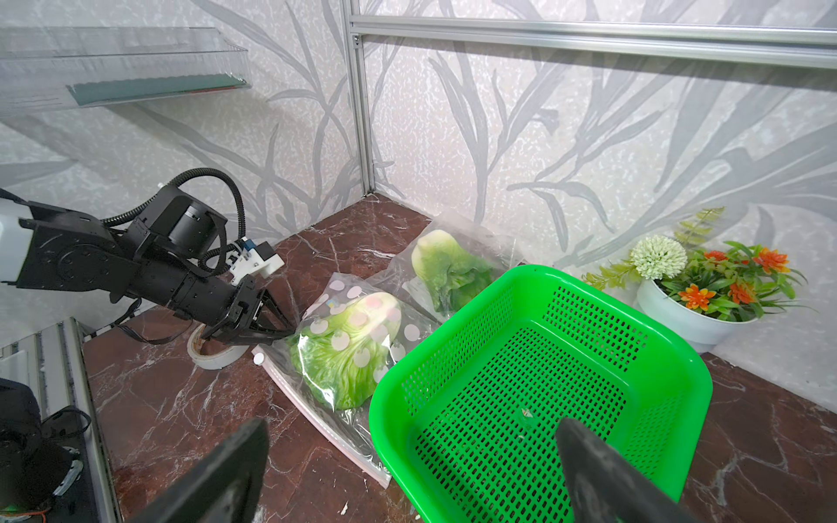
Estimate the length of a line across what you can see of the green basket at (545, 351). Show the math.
Actual size ~ 37.8 cm
Edges: (374, 394), (710, 394)
Size in pixels = 710 - 374 = 336 px
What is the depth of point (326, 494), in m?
0.35
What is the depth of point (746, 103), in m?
0.37
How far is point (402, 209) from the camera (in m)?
0.83
